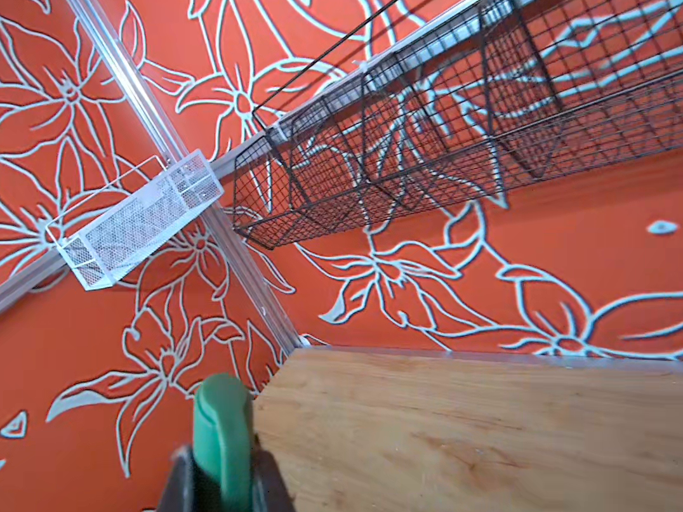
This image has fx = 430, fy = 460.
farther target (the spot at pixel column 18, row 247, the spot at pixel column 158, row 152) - The spot at pixel column 158, row 152.
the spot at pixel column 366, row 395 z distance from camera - 696 millimeters.
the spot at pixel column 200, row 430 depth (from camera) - 85 millimeters.
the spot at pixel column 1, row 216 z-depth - 566 millimeters.
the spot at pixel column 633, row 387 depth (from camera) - 536 millimeters.
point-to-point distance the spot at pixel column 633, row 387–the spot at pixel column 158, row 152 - 759 millimeters.
